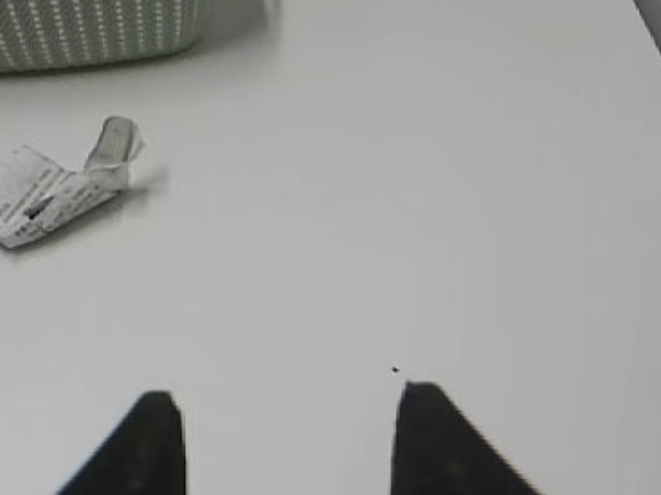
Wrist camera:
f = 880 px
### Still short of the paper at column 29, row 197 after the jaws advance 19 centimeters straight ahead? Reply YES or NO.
YES

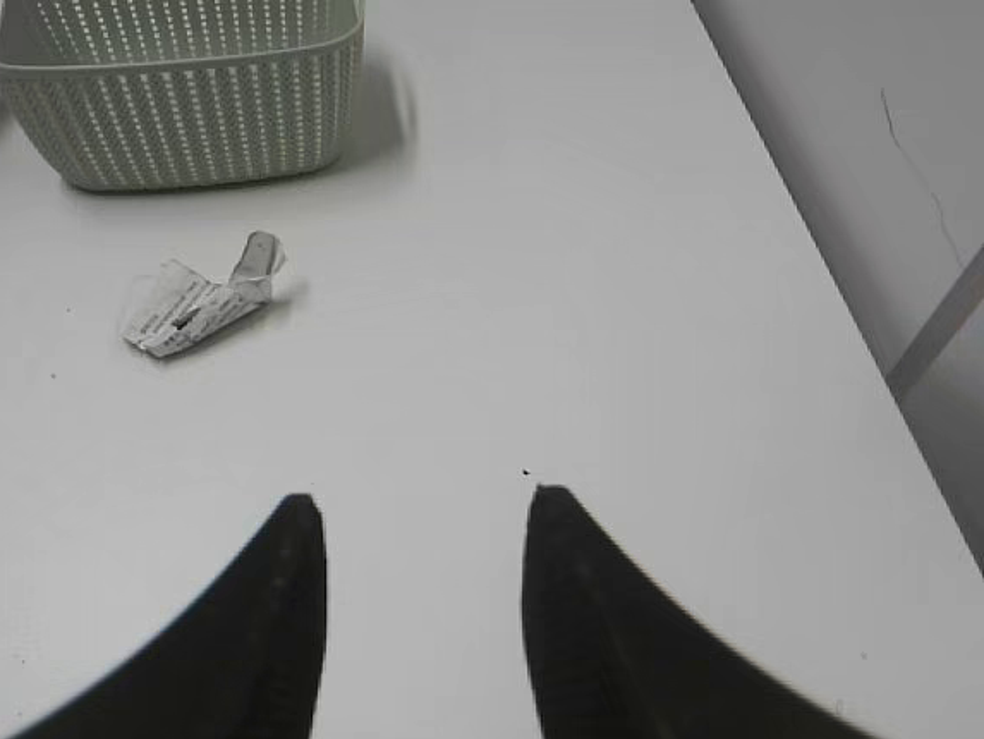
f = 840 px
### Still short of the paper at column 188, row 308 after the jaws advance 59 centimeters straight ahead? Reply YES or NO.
NO

